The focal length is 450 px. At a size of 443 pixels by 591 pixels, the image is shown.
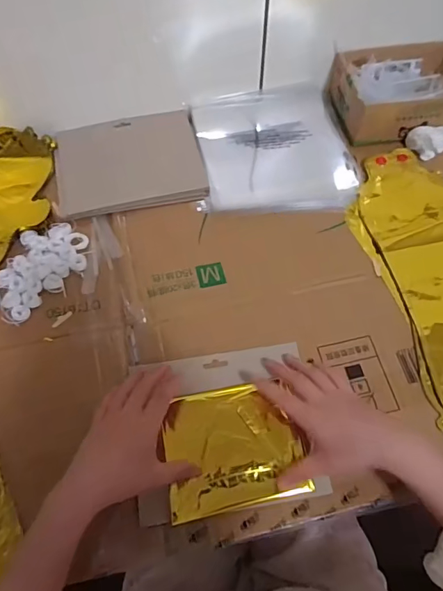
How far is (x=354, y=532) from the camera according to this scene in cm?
55.0

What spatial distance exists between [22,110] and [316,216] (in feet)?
1.441

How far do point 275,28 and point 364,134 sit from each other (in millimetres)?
198

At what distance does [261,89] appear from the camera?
2.336 feet

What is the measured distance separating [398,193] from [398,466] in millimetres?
375

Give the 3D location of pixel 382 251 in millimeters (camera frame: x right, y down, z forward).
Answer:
(207, -56, 581)

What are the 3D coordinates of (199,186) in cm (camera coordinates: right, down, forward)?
(-3.0, -15.1, 63.5)

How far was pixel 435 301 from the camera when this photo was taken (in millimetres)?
537

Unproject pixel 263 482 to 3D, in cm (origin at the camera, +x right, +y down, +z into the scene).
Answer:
(4.2, 18.6, 44.6)

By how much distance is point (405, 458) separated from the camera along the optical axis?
398mm

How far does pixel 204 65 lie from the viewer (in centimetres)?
67.5

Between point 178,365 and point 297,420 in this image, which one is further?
point 178,365

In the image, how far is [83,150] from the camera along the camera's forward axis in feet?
2.196

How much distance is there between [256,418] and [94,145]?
1.525 ft

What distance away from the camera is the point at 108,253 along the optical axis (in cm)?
58.1

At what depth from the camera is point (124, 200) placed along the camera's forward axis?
63.5cm

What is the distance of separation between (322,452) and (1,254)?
17.73 inches

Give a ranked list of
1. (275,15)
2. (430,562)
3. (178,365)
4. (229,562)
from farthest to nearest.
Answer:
(275,15), (229,562), (178,365), (430,562)

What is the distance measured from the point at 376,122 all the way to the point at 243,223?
0.822ft

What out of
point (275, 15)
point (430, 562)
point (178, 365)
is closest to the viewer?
point (430, 562)

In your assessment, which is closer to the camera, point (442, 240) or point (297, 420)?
point (297, 420)

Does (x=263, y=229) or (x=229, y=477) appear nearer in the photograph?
(x=229, y=477)

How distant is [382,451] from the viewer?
1.322ft
